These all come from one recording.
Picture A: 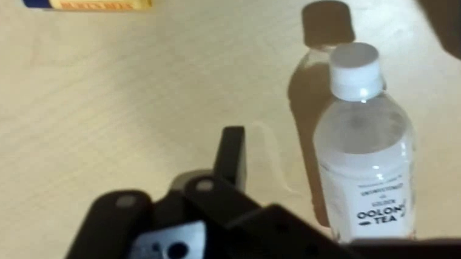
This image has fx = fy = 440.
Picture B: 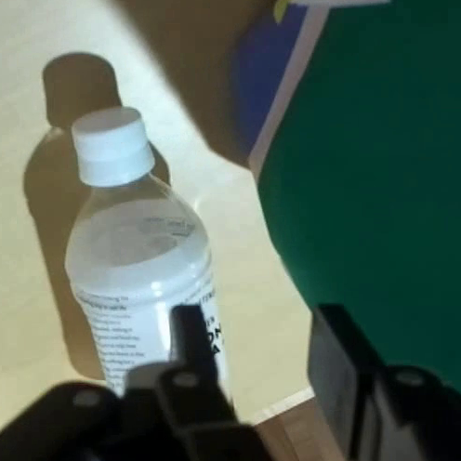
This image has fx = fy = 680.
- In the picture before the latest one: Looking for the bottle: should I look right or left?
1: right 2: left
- 1
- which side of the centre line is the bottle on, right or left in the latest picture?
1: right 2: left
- 2
